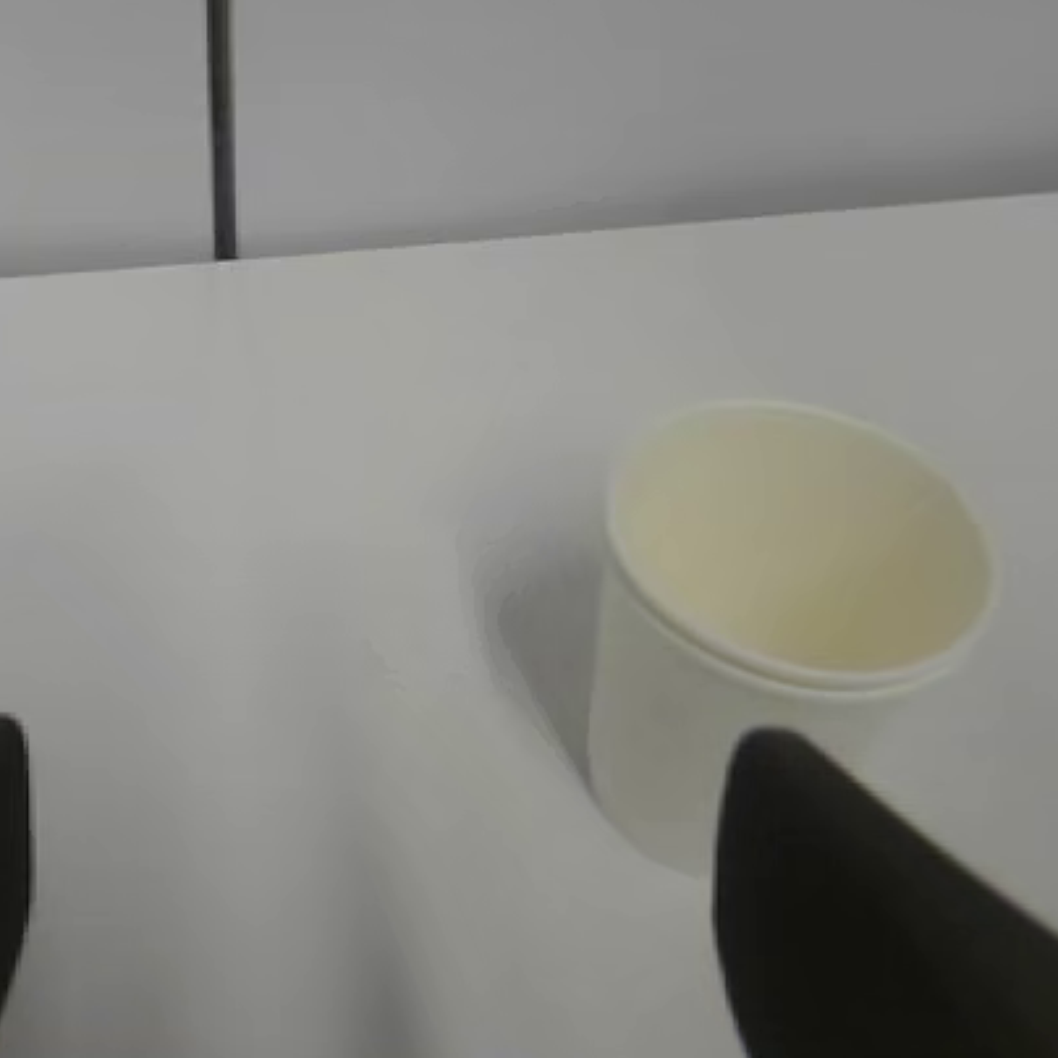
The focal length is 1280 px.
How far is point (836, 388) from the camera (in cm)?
40.6
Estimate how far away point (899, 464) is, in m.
0.267
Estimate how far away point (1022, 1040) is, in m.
0.073
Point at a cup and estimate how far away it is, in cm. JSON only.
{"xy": [797, 574], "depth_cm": 28.8}
